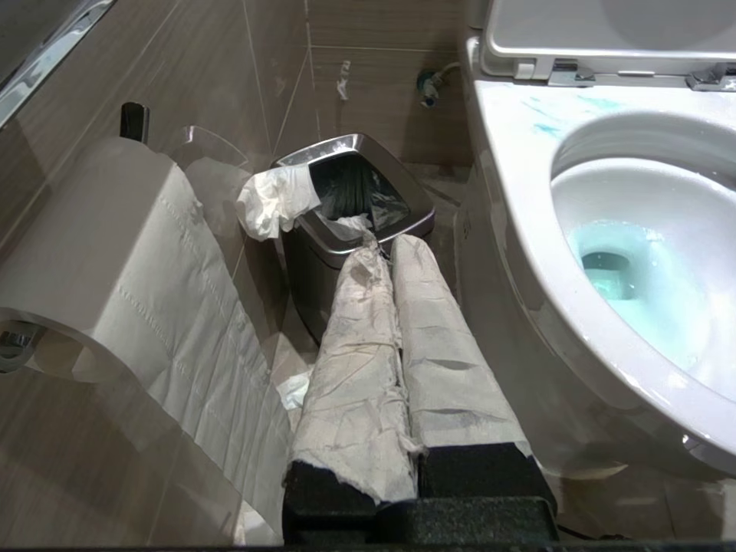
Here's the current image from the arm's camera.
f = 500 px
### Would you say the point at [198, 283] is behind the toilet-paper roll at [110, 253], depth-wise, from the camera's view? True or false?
True

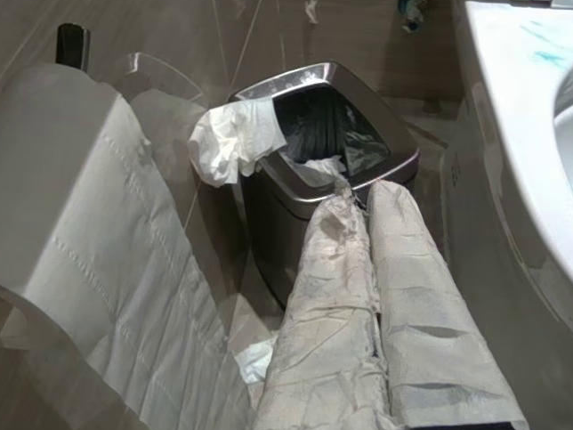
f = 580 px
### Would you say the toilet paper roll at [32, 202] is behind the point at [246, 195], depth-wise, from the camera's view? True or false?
False

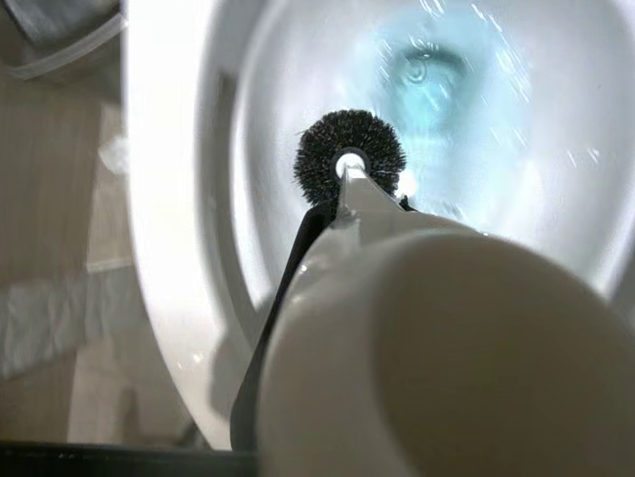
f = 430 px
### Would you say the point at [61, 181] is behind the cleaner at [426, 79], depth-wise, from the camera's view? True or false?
True

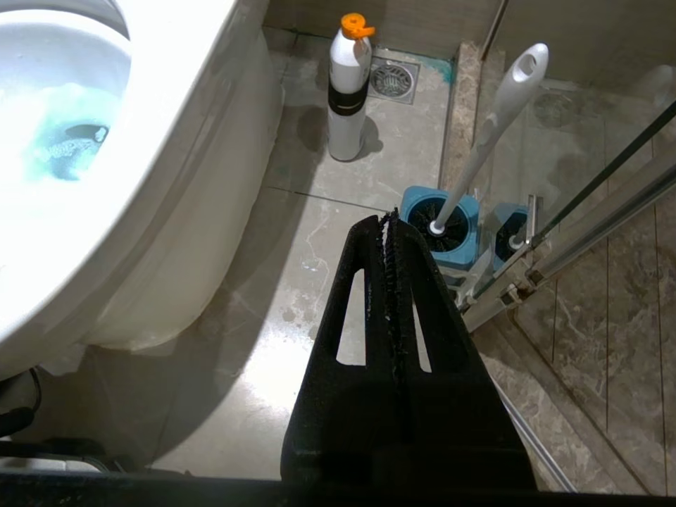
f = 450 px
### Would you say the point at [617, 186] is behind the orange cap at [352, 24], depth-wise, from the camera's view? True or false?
False

